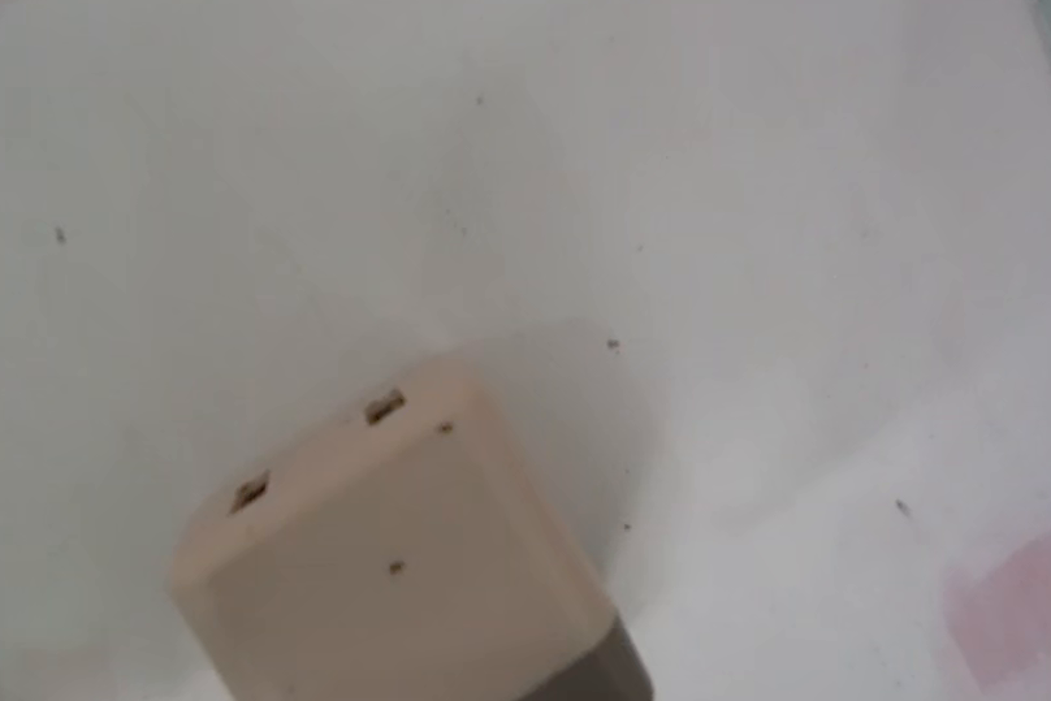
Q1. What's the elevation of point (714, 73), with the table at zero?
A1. around 0.0 cm

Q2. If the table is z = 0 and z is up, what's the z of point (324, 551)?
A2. around 2.3 cm

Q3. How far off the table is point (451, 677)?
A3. around 2.6 cm

